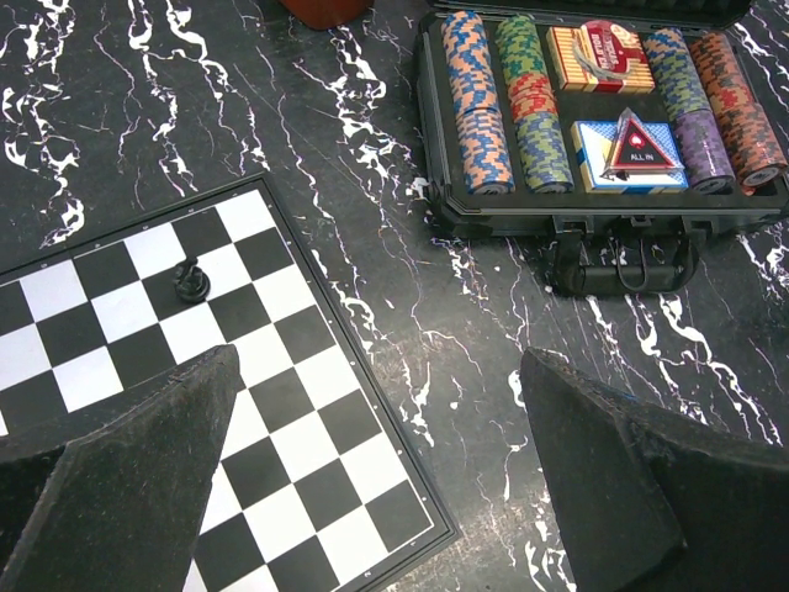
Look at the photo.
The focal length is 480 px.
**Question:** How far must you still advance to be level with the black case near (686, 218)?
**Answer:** 236 millimetres.

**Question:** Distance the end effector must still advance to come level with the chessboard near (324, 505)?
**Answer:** 19 millimetres.

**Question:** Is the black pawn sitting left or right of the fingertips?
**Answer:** Left.

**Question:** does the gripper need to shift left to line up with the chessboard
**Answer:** Yes.

